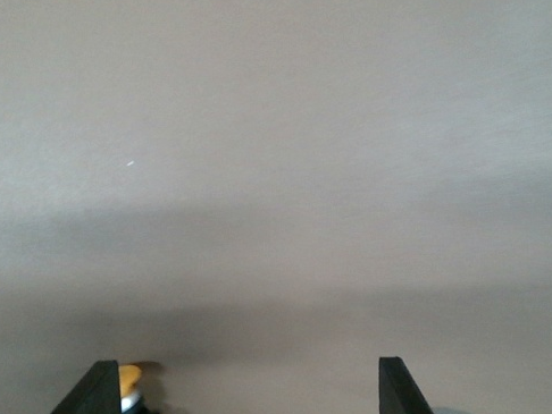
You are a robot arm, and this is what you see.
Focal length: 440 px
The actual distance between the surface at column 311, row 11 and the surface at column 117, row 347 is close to 247 millimetres.
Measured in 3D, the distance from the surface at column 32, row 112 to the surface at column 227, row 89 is 126 millimetres.
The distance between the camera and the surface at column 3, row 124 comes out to 280 millimetres.
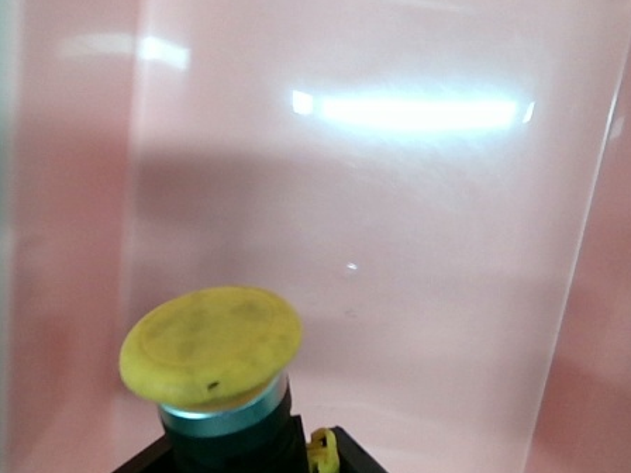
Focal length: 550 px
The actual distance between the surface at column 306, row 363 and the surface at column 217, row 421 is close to 170 millimetres.
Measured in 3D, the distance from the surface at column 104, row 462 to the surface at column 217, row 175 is 169 millimetres.
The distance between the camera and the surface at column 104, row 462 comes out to 287 millimetres.
